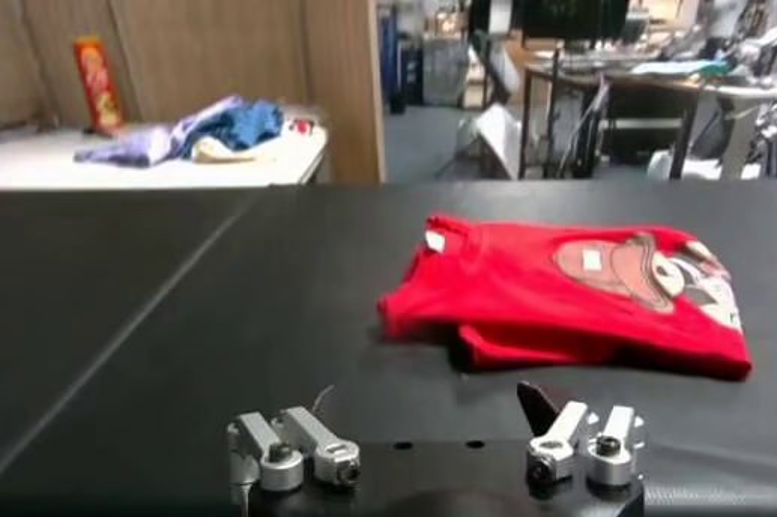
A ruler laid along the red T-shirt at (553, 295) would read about 0.27 metres.
